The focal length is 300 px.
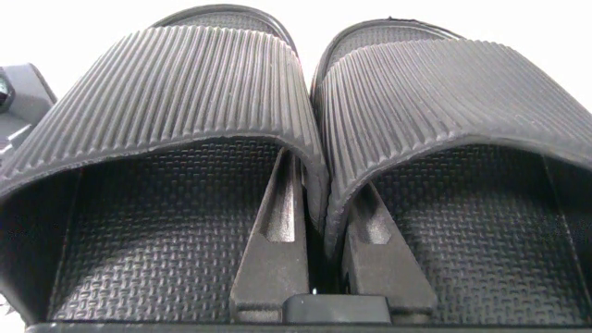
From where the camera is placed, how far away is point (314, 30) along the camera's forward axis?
52.5 centimetres

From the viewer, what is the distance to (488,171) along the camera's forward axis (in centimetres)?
10.9

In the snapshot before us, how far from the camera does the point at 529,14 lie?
16.32 inches

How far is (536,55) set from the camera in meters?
0.394

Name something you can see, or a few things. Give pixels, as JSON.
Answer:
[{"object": "black slippers", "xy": [305, 110]}]

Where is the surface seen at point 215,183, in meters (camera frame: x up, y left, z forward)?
(-0.006, 0.026, 0.100)

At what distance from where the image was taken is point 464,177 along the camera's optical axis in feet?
0.352

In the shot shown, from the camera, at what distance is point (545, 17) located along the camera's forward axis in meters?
0.409

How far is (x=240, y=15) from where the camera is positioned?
0.146m

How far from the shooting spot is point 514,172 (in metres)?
0.109
